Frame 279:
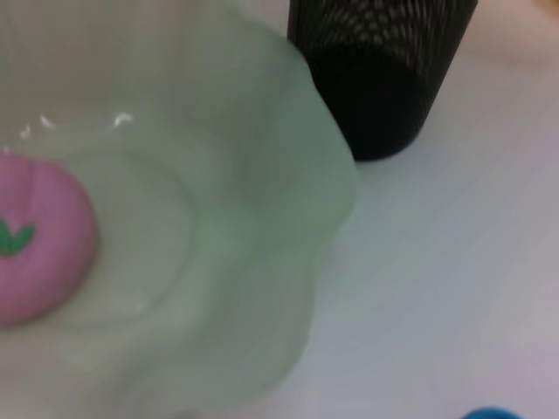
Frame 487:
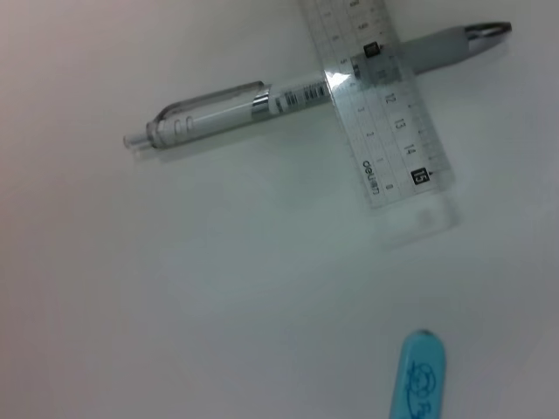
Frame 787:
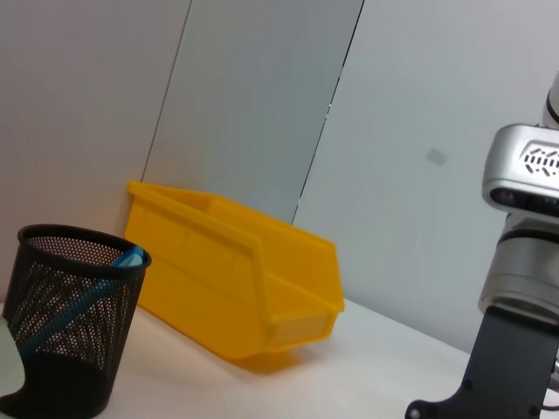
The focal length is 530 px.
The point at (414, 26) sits 838 millimetres from the camera.
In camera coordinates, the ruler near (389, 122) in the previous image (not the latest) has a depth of 186 millimetres.
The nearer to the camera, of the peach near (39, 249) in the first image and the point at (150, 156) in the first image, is the peach near (39, 249) in the first image.
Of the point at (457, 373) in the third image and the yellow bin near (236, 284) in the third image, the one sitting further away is the point at (457, 373) in the third image.
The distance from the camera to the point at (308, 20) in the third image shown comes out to 747 millimetres.
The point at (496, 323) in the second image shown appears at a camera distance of 186 millimetres.
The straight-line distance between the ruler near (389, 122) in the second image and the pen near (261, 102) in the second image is 49 millimetres.
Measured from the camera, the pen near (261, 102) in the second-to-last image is 202 millimetres away.
